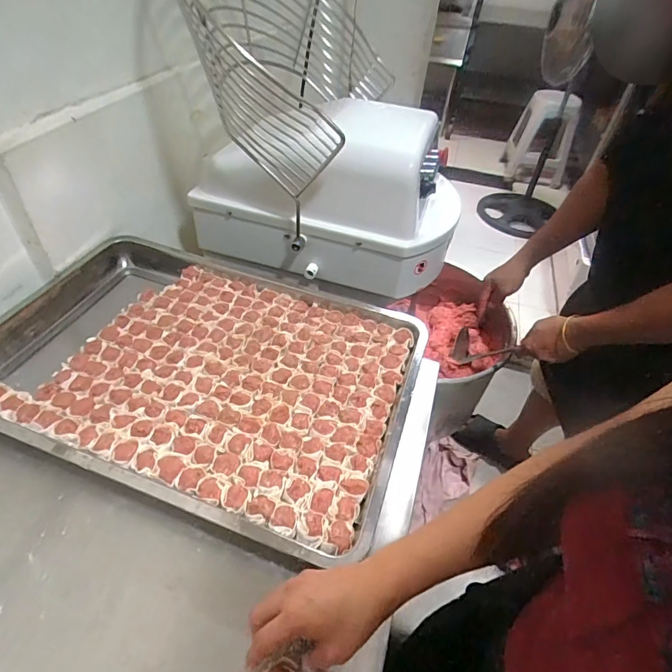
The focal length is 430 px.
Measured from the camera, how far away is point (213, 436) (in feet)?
1.725

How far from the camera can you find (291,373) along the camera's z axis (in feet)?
1.984

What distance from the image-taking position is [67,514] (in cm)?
48.0

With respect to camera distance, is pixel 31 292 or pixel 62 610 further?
pixel 31 292

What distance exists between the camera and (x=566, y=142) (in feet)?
7.843

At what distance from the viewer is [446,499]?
132.8 cm

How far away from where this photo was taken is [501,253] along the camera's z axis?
85.49 inches

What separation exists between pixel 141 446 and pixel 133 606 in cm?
16.2

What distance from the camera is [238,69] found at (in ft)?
1.973

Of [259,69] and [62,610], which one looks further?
[259,69]

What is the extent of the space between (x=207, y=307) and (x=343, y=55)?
0.686 m

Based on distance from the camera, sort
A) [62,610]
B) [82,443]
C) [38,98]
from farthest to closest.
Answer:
[38,98], [82,443], [62,610]

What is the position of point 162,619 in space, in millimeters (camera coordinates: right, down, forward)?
(-167, 274, 416)

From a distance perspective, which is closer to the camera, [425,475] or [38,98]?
[38,98]

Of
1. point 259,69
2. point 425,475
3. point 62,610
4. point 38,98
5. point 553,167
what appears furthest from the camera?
point 553,167

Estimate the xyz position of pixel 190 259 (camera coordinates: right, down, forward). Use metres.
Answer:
(-0.266, -0.141, 0.778)

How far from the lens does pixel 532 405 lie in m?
1.411

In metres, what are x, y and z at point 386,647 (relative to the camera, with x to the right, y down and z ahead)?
(0.049, 0.298, 0.416)

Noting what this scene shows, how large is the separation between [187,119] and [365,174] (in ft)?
1.570

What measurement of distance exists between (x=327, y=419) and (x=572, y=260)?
139.4 cm

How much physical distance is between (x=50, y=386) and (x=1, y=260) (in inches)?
8.94

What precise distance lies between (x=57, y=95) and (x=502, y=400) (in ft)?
5.551

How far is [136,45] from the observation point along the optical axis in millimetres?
826
